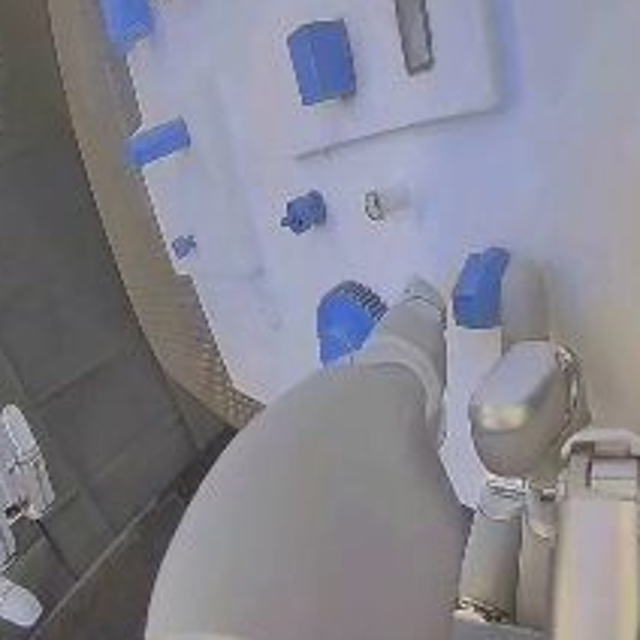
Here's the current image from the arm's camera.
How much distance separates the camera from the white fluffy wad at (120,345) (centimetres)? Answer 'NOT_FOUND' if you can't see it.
NOT_FOUND
